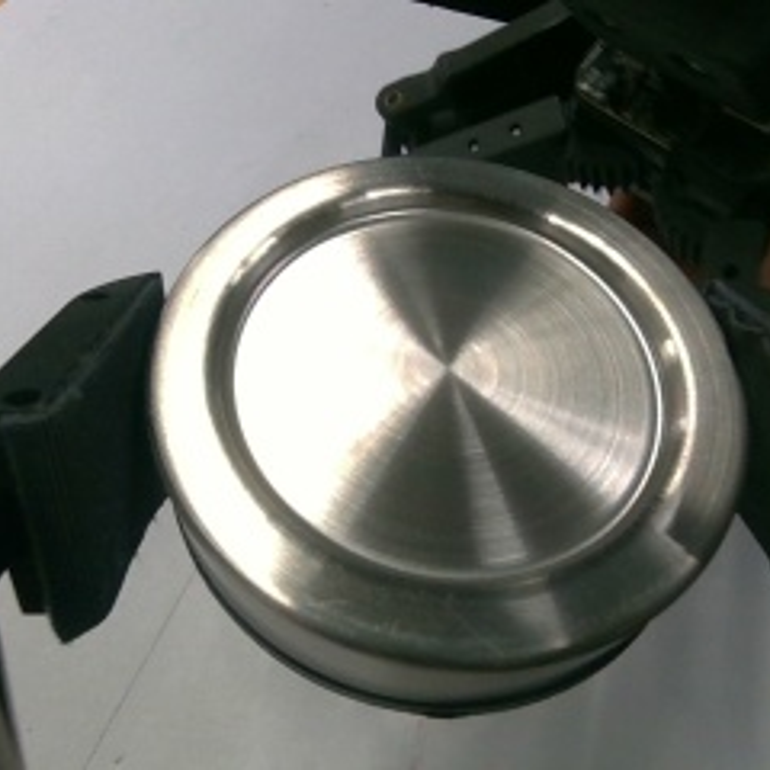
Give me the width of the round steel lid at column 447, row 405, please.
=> Looks like 0.071 m.
